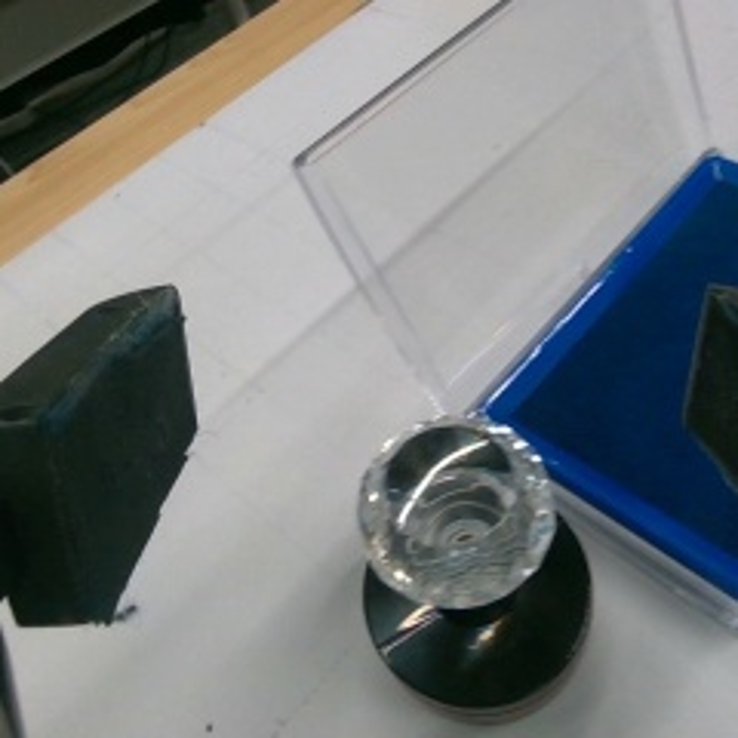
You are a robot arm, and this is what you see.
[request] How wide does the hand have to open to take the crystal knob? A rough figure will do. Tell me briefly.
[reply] Around 3 cm across.
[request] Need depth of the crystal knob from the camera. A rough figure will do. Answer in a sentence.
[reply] I'd estimate 11 cm.
